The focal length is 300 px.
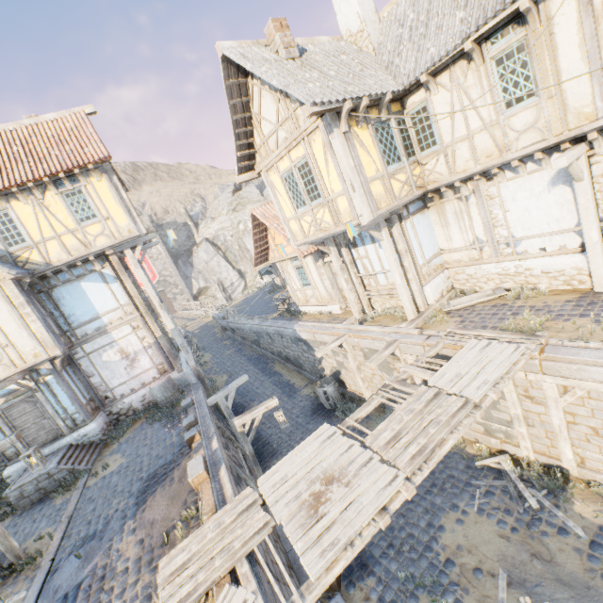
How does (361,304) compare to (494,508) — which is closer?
(494,508)

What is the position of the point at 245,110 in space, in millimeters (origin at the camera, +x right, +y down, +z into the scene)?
(-1819, -6190, 9781)

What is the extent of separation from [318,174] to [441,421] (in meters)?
7.22

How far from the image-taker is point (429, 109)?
8.83 m

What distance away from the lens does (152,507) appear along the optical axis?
7.38 metres

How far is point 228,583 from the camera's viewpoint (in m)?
4.62

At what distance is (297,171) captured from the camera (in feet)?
31.8

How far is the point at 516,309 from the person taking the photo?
8750 mm

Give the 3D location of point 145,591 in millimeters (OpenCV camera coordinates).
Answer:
(-2786, 5176, 5387)

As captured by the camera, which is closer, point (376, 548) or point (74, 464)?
point (376, 548)

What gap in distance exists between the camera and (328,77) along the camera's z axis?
8250mm

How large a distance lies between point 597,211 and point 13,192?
1821cm

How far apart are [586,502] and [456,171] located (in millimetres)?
8819

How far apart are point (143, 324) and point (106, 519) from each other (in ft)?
24.7

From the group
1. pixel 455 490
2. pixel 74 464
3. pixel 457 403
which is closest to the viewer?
pixel 457 403

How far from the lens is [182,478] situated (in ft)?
26.1

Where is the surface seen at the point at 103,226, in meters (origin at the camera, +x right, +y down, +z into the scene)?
(-7.93, -2.99, 12.05)

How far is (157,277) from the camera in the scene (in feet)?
148

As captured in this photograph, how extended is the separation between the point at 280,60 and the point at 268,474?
423 inches

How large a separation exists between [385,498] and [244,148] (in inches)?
423

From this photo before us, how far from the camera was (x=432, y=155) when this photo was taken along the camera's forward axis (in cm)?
934

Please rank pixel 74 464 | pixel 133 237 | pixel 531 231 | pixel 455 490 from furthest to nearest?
pixel 133 237 > pixel 74 464 > pixel 531 231 > pixel 455 490

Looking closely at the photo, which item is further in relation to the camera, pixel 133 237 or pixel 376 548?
pixel 133 237
